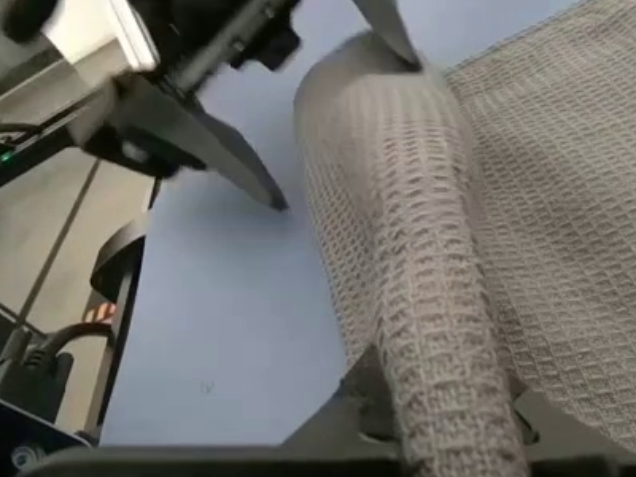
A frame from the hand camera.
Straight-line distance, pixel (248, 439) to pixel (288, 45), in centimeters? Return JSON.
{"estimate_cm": 17.7}
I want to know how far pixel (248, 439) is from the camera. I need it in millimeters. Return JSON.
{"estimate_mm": 145}
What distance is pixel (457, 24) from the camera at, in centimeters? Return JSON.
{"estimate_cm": 25.1}
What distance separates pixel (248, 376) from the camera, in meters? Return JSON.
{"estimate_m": 0.162}
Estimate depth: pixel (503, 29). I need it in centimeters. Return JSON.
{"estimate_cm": 22.6}
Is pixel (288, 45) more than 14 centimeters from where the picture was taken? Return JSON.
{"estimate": true}
